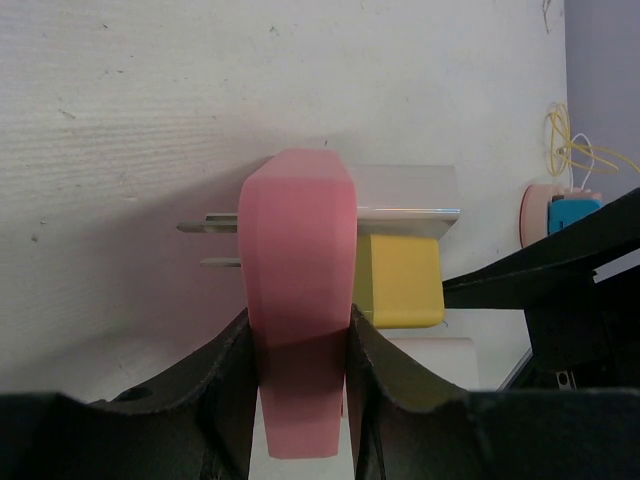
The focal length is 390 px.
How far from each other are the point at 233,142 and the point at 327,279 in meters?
0.123

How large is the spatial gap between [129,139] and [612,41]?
2.405ft

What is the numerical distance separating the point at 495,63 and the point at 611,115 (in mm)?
346

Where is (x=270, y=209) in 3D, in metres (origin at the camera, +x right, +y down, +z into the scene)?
(-0.014, -0.009, 0.099)

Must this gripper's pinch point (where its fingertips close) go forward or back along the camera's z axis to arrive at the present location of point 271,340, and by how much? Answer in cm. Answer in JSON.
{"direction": "back", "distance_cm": 3.0}

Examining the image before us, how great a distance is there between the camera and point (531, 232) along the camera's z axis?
482 millimetres

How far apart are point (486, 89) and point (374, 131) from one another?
20.0 cm

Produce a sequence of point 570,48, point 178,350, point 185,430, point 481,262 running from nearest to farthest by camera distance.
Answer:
point 185,430 < point 178,350 < point 481,262 < point 570,48

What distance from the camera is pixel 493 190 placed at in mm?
428

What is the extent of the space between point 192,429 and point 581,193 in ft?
1.781

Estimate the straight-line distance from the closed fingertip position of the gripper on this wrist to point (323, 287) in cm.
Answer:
4.3

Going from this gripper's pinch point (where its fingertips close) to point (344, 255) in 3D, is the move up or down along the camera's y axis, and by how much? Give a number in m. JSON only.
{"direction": "up", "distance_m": 0.021}

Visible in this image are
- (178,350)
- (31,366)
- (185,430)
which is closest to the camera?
(185,430)

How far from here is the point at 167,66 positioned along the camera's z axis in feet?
0.576

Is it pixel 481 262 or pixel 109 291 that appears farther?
pixel 481 262

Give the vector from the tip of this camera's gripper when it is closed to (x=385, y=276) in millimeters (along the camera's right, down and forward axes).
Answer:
(33, -10, 19)

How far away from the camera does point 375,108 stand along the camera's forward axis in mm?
280

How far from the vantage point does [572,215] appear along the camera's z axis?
1.482 ft

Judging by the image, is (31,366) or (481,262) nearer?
(31,366)

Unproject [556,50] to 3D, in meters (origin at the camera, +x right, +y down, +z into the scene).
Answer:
(0.339, -0.284, 0.569)

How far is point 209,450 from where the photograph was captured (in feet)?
0.243

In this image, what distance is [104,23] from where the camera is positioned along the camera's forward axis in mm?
157

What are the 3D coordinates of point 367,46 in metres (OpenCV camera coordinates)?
(0.029, -0.137, 0.271)

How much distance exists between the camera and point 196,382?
77mm

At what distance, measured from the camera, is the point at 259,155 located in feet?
0.698

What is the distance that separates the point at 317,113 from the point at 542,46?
45.3cm

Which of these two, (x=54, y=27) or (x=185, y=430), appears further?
(x=54, y=27)
